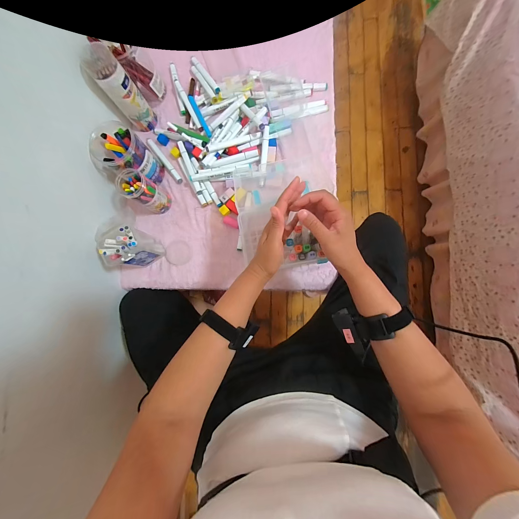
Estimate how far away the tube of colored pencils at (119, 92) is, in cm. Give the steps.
Opposite edges: (86, 47), (153, 129)
True span parallel to the image plane ~ 25.0 cm
Apparent span = sqrt((153 - 86)**2 + (129 - 47)**2) = 106 px
Focal length ~ 230 px
Distance from the camera = focal length * true span / apparent span = 230 * 25.0 / 106 = 54.2 cm
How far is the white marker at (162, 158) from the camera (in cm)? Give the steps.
Opposite edges: (147, 139), (181, 183)
True span parallel to the image plane ~ 14.8 cm
Apparent span = sqrt((181 - 147)**2 + (183 - 139)**2) = 56 px
Distance from the camera = focal length * true span / apparent span = 230 * 14.8 / 56 = 60.8 cm
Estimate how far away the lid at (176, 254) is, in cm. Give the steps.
Opposite edges: (165, 253), (191, 253)
True span parallel to the image plane ~ 6.7 cm
Apparent span = 191 - 165 = 26 px
Distance from the camera = focal length * true span / apparent span = 230 * 6.7 / 26 = 59.3 cm
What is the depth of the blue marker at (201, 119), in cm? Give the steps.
Opposite edges: (189, 94), (210, 138)
True span parallel to the image plane ~ 12.6 cm
Apparent span = sqrt((210 - 189)**2 + (138 - 94)**2) = 49 px
Distance from the camera = focal length * true span / apparent span = 230 * 12.6 / 49 = 59.1 cm
